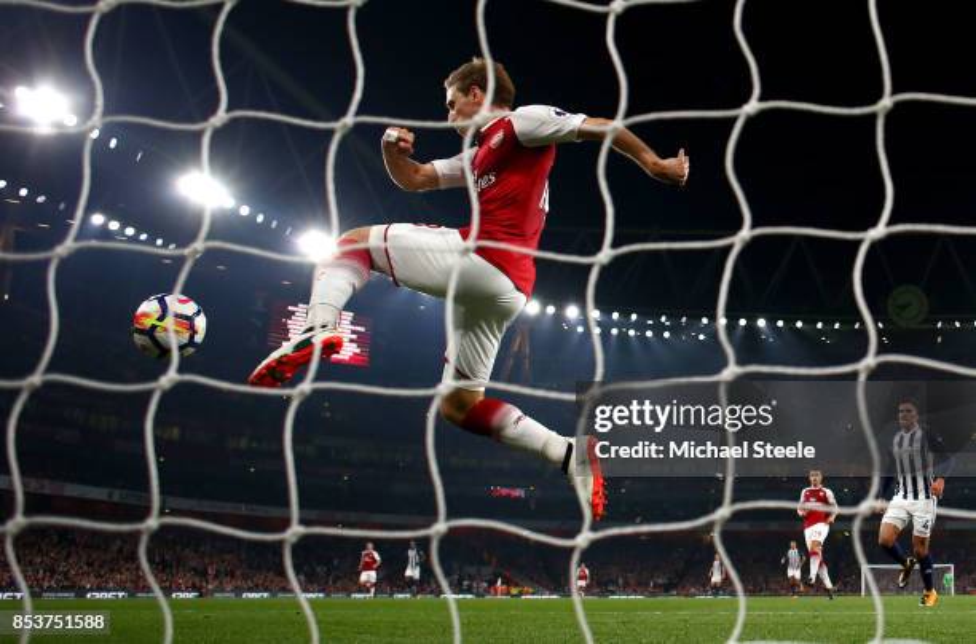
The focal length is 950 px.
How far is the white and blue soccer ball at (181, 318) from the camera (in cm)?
432.0
